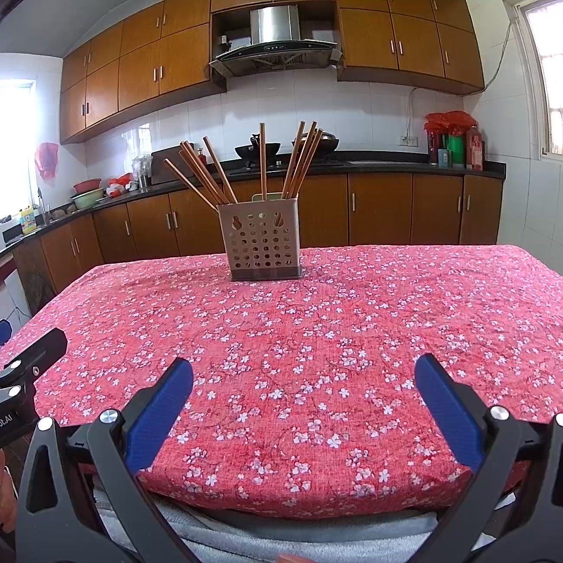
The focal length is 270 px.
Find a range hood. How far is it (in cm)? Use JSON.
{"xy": [303, 53], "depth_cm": 131.8}
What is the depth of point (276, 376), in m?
0.264
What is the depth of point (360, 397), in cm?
23.3
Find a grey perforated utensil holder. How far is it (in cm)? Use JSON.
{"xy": [260, 231], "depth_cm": 43.2}
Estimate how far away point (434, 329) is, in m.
0.310
